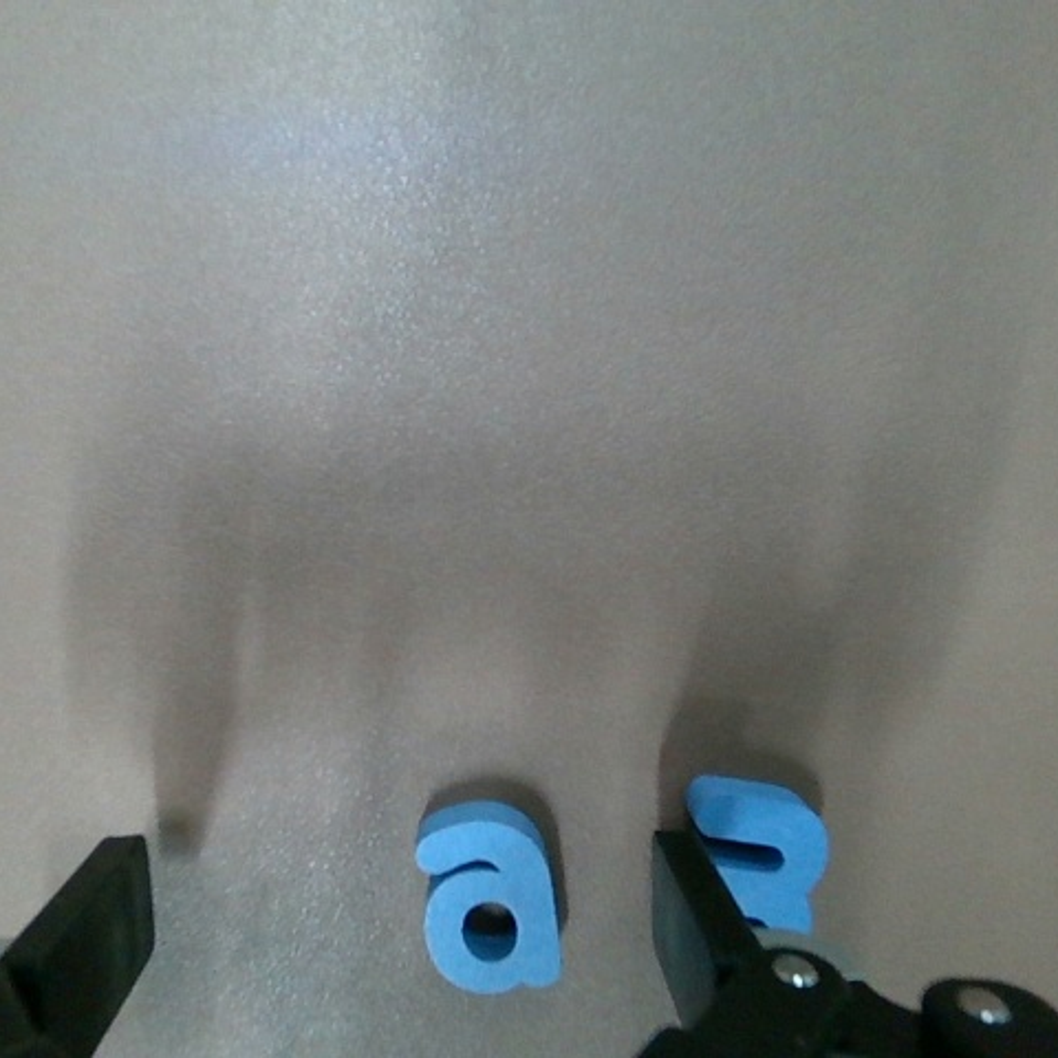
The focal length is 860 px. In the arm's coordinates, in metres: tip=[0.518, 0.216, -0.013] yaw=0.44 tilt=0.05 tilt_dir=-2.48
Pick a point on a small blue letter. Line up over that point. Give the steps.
Small blue letter: at (490, 909)
Where the gripper would land: (402, 843)
Gap right in the picture: about 0.017 m
Gap up in the picture: about -0.009 m
Picture right, in the arm's axes = (cos(yaw), sin(yaw)) = (cos(0.44), sin(0.44)) = (0.905, 0.426)
Picture up, in the arm's axes = (-sin(yaw), cos(yaw)) = (-0.426, 0.905)
Move = gap right * picture right + gap up * picture up = 0.017 * (0.905, 0.426) + (-0.009) * (-0.426, 0.905) = (0.019, -0.001) m
New position = tip + move = (0.518, 0.216) + (0.019, -0.001) = (0.537, 0.215) m
Length of the move = sqrt(0.019^2 + (-0.001)^2) = 0.019 m
Lined up already (within 0.02 m)? 0.019 < 0.02, so yes
